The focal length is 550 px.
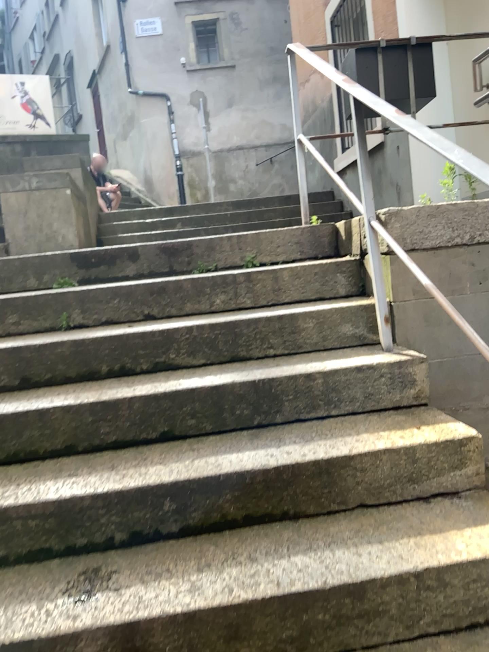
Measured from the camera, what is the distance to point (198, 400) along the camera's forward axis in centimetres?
176

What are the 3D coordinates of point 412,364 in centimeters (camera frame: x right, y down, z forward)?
(57, 15, 185)

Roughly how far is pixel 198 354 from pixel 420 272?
844 mm

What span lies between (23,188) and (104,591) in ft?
11.1

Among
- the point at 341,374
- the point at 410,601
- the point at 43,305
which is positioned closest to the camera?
the point at 410,601

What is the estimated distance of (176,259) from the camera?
105 inches

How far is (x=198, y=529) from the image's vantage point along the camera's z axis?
1461mm

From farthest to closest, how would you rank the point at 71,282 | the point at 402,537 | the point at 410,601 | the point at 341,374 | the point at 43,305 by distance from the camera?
1. the point at 71,282
2. the point at 43,305
3. the point at 341,374
4. the point at 402,537
5. the point at 410,601

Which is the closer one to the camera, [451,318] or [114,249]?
[451,318]

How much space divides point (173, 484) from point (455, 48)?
12.6 feet

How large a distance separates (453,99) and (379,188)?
0.86m

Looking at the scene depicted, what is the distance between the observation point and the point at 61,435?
174 centimetres

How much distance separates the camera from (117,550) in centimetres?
145

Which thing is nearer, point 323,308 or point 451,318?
point 451,318

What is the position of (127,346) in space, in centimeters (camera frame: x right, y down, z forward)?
(-43, 10, 204)

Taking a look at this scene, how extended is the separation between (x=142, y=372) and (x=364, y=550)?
1061 mm

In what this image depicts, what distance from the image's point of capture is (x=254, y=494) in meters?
1.49

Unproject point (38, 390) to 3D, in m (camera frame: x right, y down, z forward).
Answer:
(-0.72, 0.25, 1.91)

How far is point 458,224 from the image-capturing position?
210cm

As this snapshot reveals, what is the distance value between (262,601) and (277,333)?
3.49 feet

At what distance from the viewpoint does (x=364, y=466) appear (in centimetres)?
150

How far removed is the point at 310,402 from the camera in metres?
1.80

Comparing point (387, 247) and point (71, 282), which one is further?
point (71, 282)
